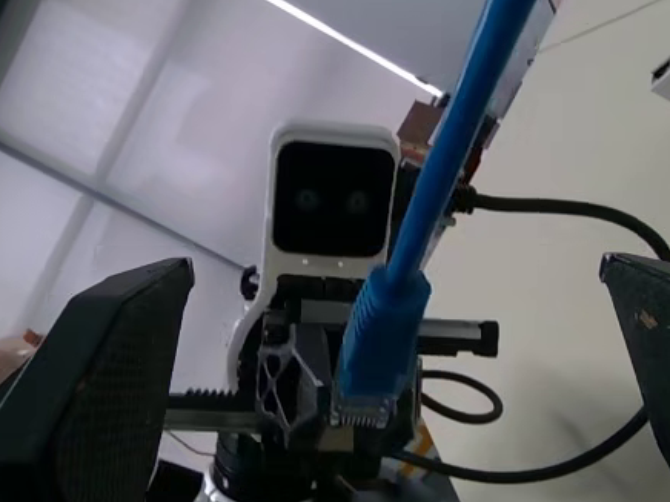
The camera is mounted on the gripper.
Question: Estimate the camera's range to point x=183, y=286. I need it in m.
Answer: Point x=183, y=286 sits about 0.098 m away.

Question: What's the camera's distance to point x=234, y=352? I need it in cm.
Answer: 20.8 cm from the camera.

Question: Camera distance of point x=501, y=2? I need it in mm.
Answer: Approximately 59 mm.

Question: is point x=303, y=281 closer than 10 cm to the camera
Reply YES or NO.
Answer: NO

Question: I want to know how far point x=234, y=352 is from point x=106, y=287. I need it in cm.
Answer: Straight line: 12.9 cm.

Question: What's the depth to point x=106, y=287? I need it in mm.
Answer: Looks like 82 mm.

